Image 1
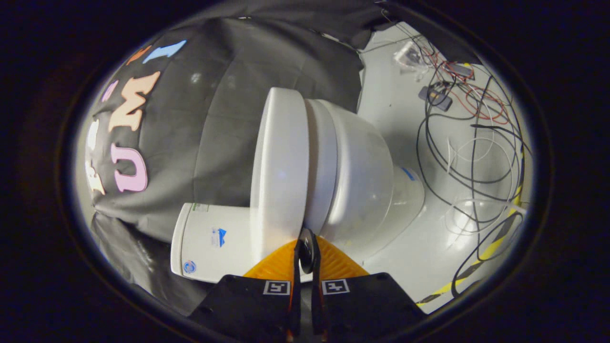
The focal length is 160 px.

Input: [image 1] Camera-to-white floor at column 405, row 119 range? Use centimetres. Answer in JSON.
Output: {"answer_cm": 42.6}
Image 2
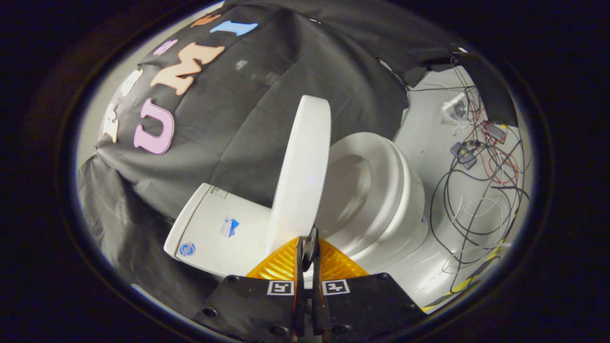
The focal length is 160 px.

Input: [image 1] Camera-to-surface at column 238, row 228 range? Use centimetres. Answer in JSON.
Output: {"answer_cm": 42.1}
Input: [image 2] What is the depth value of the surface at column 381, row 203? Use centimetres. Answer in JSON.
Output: {"answer_cm": 18.6}
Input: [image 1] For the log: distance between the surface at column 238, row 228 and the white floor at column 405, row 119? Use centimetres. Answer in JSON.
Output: {"answer_cm": 67.9}
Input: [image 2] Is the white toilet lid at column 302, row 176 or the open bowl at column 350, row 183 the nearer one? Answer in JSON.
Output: {"answer": "white toilet lid"}
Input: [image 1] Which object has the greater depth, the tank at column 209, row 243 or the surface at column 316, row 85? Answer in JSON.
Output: {"answer": "surface at column 316, row 85"}
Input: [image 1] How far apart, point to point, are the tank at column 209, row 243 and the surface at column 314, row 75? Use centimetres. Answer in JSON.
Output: {"answer_cm": 85.3}
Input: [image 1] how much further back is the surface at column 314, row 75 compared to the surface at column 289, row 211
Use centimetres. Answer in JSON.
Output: {"answer_cm": 45.8}
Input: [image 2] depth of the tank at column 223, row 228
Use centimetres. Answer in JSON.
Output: {"answer_cm": 36.6}
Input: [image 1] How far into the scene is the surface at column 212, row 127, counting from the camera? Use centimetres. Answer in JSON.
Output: {"answer_cm": 55.0}
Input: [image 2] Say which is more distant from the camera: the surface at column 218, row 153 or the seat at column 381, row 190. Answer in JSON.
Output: {"answer": "surface at column 218, row 153"}
